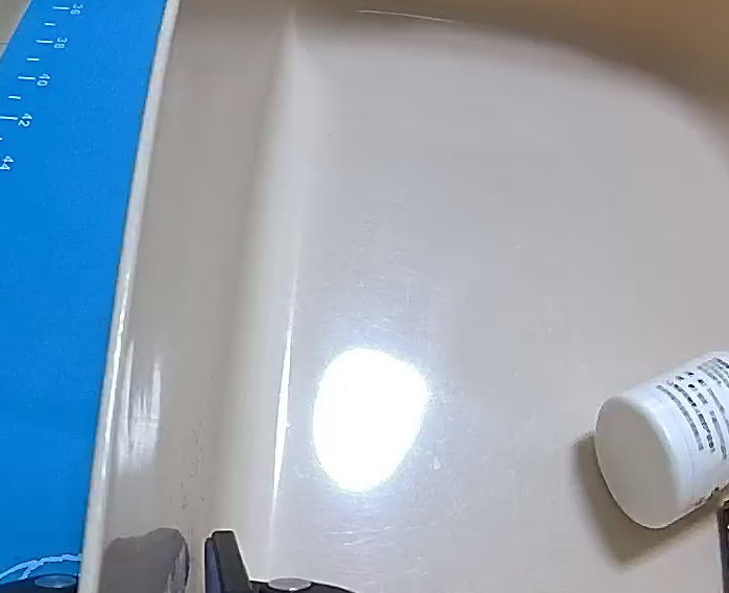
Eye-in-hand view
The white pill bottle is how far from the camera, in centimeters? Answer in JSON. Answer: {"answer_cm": 18.9}
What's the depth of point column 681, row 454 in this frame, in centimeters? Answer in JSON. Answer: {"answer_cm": 18.6}
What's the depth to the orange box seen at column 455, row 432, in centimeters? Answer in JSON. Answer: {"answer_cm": null}
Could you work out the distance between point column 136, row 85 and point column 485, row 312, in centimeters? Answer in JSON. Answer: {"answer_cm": 14.0}
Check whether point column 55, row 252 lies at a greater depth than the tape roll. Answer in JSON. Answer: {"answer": null}
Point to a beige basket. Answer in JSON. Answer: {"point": [388, 223]}
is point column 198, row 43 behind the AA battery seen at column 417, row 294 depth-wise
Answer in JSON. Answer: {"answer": null}
